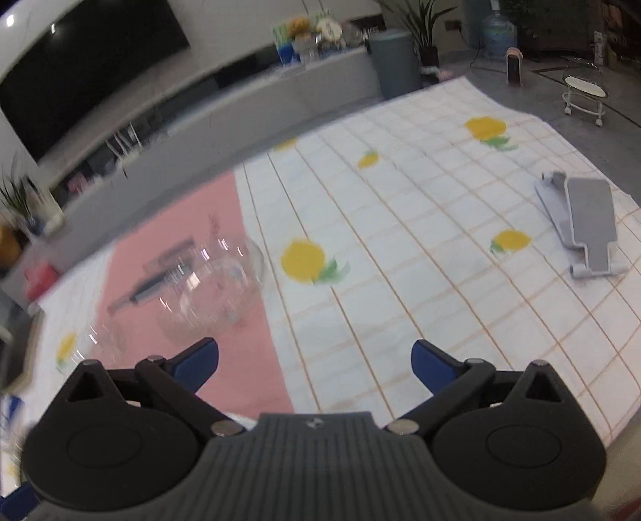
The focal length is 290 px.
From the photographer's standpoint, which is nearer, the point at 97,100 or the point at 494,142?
the point at 494,142

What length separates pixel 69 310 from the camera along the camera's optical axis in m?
0.43

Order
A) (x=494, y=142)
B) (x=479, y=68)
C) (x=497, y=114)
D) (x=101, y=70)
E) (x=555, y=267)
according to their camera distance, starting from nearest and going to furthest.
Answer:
(x=555, y=267)
(x=494, y=142)
(x=497, y=114)
(x=101, y=70)
(x=479, y=68)

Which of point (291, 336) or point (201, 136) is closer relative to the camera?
point (291, 336)

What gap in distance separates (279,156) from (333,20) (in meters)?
1.53

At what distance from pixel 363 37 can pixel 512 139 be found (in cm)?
155.6

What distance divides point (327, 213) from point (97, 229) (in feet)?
5.72

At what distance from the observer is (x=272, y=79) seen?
1.33 meters

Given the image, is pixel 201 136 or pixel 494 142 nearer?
pixel 494 142

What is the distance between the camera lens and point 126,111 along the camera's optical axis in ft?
4.28

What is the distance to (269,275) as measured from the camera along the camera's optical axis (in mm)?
315

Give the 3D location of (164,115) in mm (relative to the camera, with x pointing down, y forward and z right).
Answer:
(-909, 1434, -885)

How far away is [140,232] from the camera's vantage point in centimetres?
49.0

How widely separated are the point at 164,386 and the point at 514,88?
6.436 ft

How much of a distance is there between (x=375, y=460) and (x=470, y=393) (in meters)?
0.04

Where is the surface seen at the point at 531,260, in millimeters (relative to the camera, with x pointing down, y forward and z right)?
(-9, 226, 200)

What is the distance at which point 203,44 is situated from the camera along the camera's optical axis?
1219 millimetres

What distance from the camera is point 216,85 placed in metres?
1.44

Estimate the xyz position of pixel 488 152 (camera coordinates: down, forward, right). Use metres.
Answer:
(-0.159, 0.334, 0.234)

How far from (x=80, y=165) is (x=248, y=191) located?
175.6 centimetres

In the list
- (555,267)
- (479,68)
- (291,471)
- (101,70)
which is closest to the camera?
(291,471)

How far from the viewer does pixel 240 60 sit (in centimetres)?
138.5

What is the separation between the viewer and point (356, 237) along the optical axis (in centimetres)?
31.1
